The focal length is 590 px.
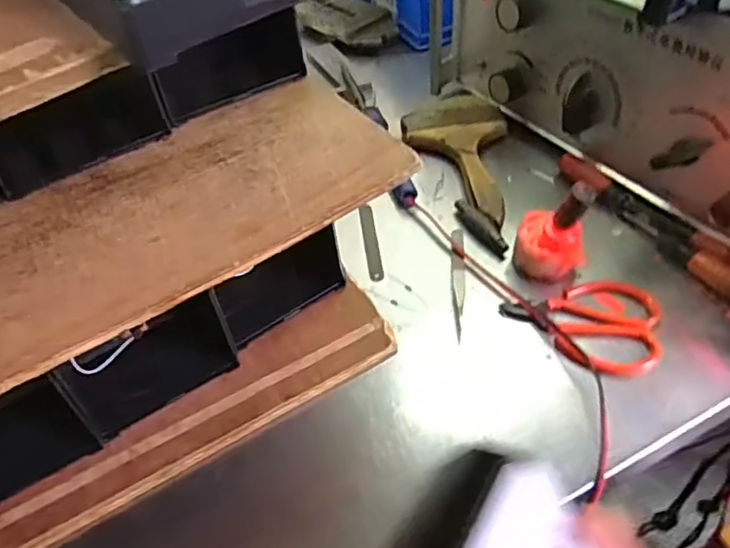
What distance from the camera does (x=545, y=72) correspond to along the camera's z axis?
54.2cm

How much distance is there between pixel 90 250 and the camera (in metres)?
0.296

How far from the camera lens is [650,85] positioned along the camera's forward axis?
456mm

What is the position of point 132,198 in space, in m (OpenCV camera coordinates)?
(-0.128, -0.041, 0.324)

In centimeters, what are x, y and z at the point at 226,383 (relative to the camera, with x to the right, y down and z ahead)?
(-9.6, 7.5, 40.6)

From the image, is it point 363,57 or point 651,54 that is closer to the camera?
point 651,54

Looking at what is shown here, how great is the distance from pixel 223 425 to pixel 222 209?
0.493ft

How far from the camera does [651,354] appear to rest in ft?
1.331

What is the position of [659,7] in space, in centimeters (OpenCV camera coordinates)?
(19.8, -17.9, 39.5)

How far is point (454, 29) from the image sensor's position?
2.053 feet

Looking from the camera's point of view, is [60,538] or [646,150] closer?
[60,538]

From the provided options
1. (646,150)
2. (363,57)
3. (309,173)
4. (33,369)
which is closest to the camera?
(33,369)

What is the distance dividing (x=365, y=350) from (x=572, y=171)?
271mm

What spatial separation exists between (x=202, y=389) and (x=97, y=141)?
0.642ft

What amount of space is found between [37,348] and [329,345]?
0.203 meters

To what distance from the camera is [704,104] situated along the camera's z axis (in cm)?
42.8

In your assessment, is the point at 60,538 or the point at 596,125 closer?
the point at 60,538

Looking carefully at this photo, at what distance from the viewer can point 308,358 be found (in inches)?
16.28

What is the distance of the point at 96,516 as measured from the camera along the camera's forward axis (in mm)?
352

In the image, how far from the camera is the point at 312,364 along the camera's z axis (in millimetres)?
408

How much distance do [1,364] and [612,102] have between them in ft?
1.550

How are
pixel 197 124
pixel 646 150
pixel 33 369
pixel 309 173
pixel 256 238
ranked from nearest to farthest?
pixel 33 369, pixel 256 238, pixel 309 173, pixel 197 124, pixel 646 150
